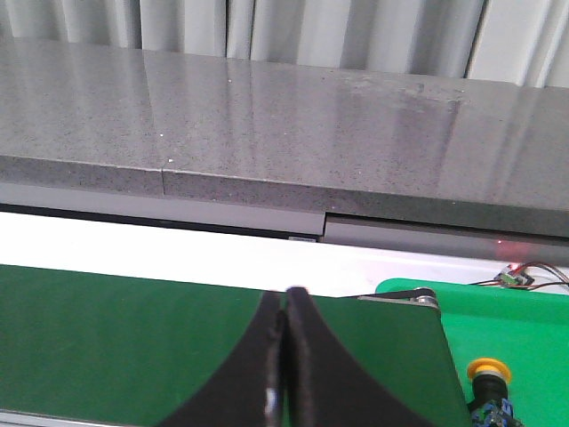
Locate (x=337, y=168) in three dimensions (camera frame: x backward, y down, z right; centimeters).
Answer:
(-61.6, -4.9, 7.8)

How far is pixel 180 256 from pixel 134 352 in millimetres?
217

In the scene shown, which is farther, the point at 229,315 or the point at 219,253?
the point at 219,253

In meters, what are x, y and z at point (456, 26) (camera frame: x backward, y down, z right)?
(-1.044, -0.418, 0.413)

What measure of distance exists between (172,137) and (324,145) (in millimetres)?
231

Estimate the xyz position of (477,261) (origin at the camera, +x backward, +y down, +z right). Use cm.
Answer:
(-60.8, 8.1, 27.1)

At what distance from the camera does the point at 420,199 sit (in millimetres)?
563

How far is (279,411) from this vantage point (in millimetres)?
64

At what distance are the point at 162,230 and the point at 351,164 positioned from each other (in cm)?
28.5

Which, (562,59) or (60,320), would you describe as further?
(562,59)

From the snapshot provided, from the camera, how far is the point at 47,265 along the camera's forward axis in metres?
0.538

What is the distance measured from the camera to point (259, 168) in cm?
60.0

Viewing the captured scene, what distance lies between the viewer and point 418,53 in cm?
109.1

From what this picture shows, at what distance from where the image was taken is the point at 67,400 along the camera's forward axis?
0.322m

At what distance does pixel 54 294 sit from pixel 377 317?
11.85 inches

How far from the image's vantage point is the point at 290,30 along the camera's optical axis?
1090 mm

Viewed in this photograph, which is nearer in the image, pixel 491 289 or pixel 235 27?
pixel 491 289

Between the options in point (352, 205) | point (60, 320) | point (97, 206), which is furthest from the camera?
point (97, 206)

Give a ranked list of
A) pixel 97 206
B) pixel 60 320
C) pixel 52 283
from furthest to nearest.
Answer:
pixel 97 206
pixel 52 283
pixel 60 320

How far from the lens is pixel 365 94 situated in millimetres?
914

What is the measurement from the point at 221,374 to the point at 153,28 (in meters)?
1.158

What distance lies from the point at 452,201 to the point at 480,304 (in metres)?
0.131

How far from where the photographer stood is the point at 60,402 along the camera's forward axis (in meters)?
0.320
